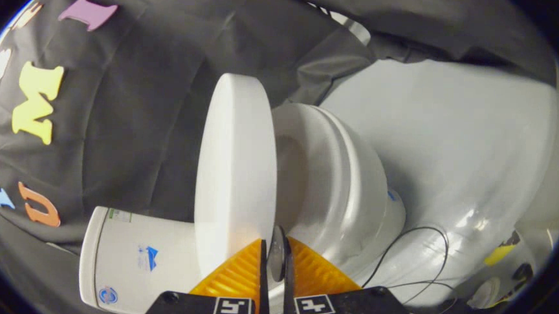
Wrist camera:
**Question:** Camera distance of the point at (169,179)?
A: 110mm B: 472mm C: 977mm D: 228mm
**Answer:** C

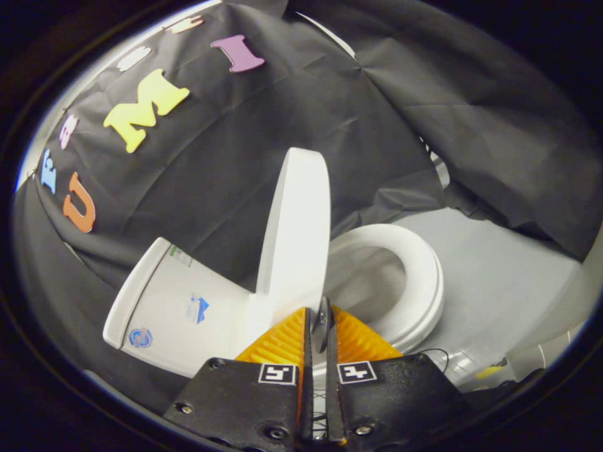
**Question:** Camera distance of the tank at (179,307)?
A: 171mm B: 705mm C: 347mm
**Answer:** C

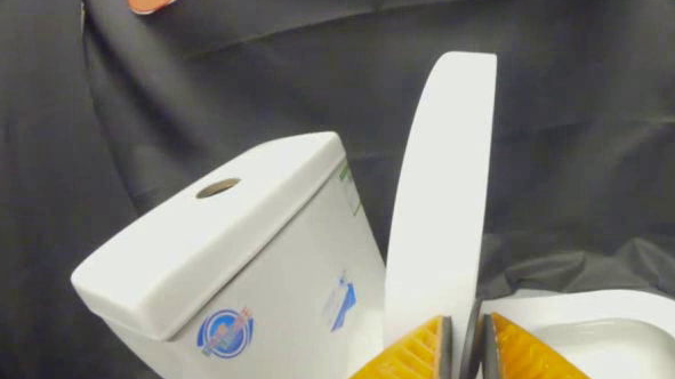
**Question:** Camera distance of the tank at (234,261)?
A: 279mm B: 197mm
**Answer:** A

